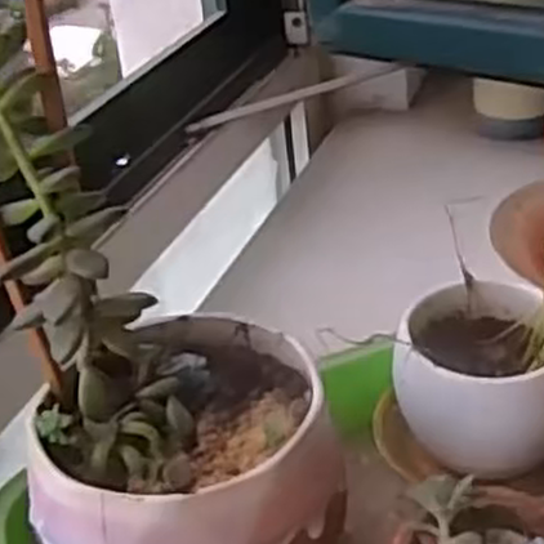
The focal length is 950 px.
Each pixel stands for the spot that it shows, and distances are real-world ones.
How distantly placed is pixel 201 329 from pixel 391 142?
49.6cm

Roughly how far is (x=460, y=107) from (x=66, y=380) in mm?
638

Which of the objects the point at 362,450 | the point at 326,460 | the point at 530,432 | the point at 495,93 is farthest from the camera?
the point at 495,93

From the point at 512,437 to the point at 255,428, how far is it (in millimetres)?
130

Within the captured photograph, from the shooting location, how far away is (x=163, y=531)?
35.8 cm

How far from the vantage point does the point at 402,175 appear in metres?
0.855

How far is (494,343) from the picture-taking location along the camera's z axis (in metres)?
0.499

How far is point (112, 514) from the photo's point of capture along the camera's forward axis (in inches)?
14.27

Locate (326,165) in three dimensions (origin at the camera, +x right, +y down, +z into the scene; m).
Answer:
(0.050, -0.098, 0.867)

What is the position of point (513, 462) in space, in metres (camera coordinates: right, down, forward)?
(0.115, 0.089, 0.464)

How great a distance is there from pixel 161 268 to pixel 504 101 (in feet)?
1.108

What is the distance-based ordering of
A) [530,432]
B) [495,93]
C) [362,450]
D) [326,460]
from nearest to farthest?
[326,460] < [530,432] < [362,450] < [495,93]

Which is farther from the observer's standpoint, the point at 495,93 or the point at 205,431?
the point at 495,93

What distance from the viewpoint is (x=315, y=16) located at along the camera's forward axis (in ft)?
2.743

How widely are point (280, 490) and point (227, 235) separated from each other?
21.92 inches

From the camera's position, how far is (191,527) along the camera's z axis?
0.359m

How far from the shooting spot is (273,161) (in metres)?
0.956

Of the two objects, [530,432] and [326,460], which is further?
[530,432]

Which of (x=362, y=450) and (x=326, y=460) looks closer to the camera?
(x=326, y=460)

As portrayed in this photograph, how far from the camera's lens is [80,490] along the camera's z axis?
1.211 feet

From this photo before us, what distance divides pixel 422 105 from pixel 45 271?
0.655 metres

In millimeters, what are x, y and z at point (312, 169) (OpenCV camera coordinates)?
(37, -93, 858)

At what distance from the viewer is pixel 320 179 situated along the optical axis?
2.760 feet
